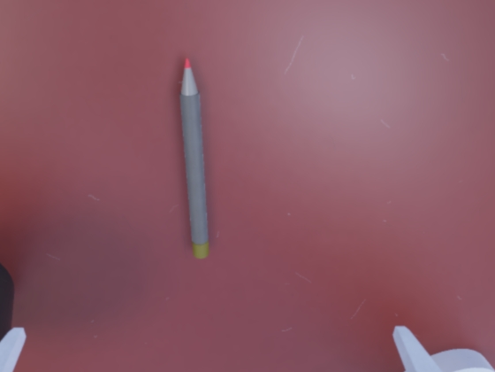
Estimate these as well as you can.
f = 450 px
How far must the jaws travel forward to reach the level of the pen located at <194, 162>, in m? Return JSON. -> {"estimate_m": 0.105}
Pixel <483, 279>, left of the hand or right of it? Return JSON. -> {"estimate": "right"}
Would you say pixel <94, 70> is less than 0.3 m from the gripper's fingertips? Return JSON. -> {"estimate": true}
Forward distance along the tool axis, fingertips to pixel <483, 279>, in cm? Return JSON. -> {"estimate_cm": 14.6}
